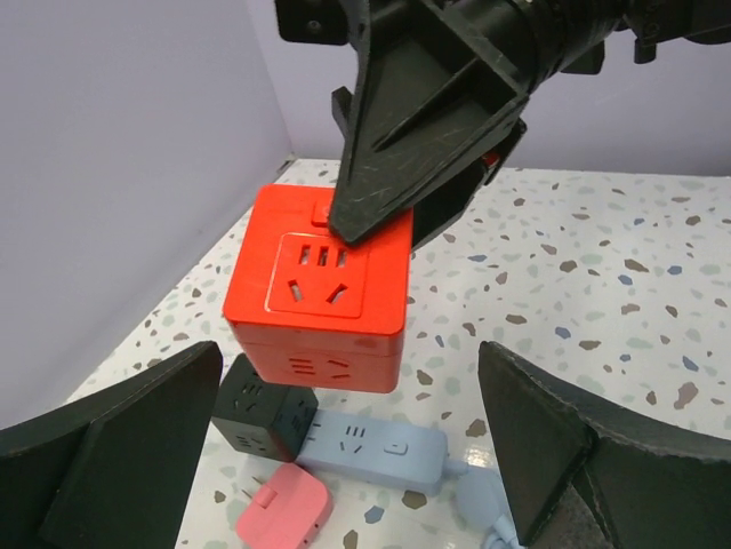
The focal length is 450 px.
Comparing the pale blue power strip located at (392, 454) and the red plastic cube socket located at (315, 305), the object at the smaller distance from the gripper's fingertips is the red plastic cube socket.
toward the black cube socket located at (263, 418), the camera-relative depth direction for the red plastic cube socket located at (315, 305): farther
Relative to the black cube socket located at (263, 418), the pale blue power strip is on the right in the image.
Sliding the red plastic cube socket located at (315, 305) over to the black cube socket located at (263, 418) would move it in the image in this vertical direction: down.
